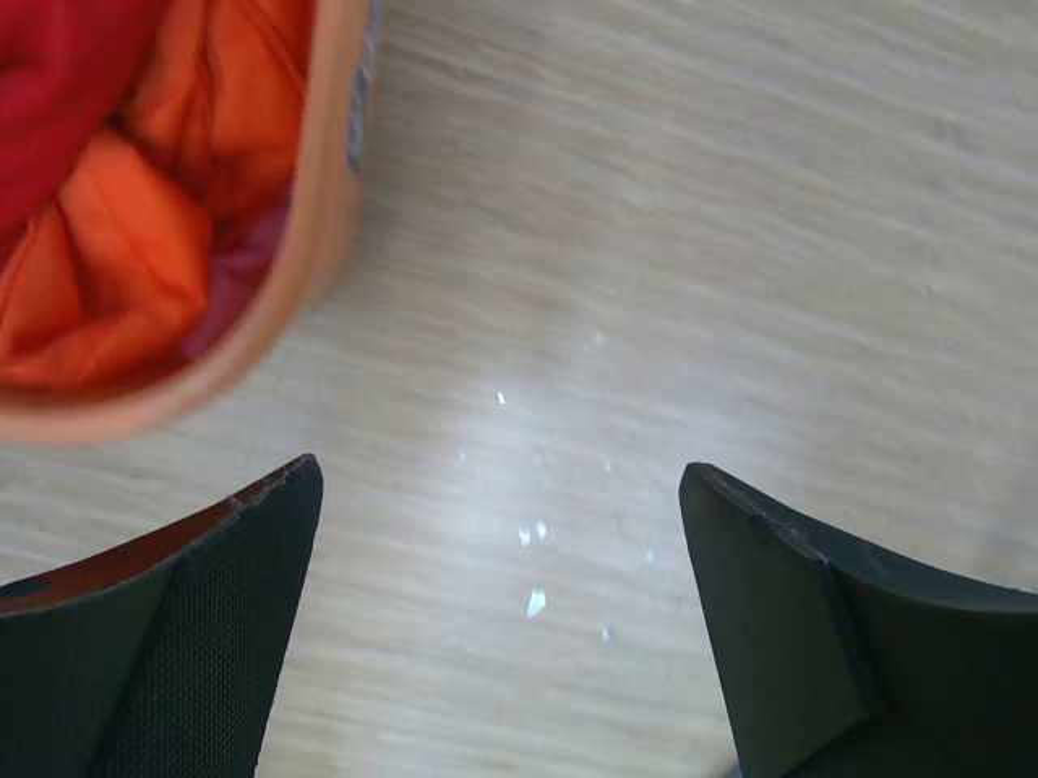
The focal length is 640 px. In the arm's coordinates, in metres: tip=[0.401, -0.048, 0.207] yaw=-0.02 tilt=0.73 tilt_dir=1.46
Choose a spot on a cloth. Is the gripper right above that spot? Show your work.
Cloth: pixel (106, 276)
Spot straight below the gripper: (482, 374)
Error right in the picture ~ -0.121 m
Error up in the picture ~ 0.047 m
Picture right, in the arm's axes = (cos(yaw), sin(yaw)) = (cos(-0.02), sin(-0.02)) = (1.000, -0.020)
Picture up, in the arm's axes = (-sin(yaw), cos(yaw)) = (0.020, 1.000)
Move = error right * picture right + error up * picture up = -0.121 * (1.000, -0.020) + 0.047 * (0.020, 1.000) = (-0.120, 0.049) m
Target = tip + move = (0.401, -0.048) + (-0.120, 0.049) = (0.281, 0.001) m
Length of the move = sqrt((-0.120)**2 + 0.049**2) = 0.130 m
Lined up (within 0.02 m)? 0.130 >= 0.02, so no
